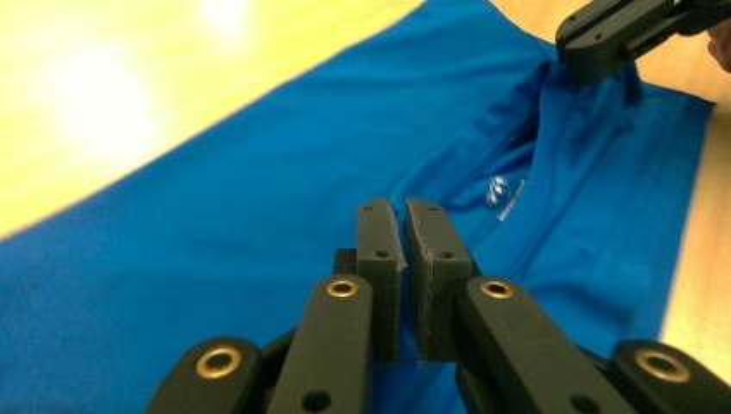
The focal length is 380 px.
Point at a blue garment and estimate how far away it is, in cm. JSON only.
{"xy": [442, 116], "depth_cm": 21.5}
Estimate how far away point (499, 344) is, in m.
0.058
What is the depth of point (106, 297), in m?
0.135
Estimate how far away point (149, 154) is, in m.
0.183
